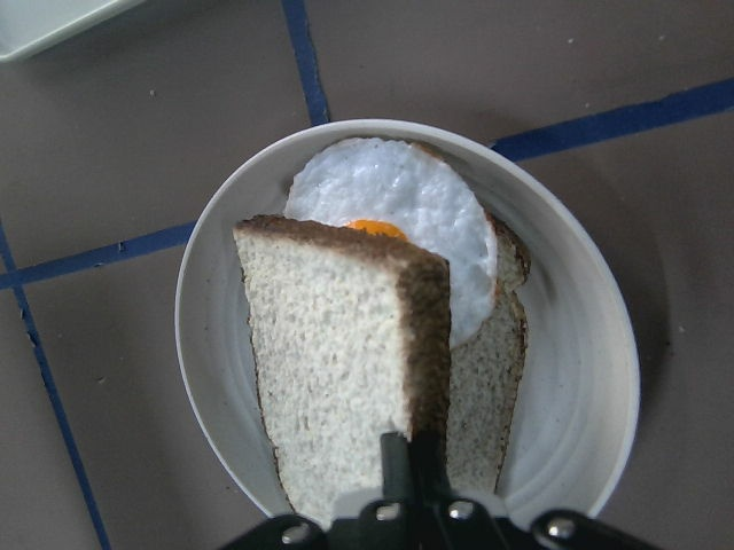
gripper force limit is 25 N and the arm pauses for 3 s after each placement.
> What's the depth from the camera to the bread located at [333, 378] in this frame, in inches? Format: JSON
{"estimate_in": 6.6}
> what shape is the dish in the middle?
round
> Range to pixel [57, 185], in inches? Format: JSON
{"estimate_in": 12.0}
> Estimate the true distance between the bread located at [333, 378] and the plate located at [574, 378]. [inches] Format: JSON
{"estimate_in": 4.0}
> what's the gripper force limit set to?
the gripper force limit is 25 N.
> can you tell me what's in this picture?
a gripper is over a round white dish with two slices of brown bread and a fried egg, on a brown surface with blue lines.
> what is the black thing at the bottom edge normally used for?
gripping and picking things up
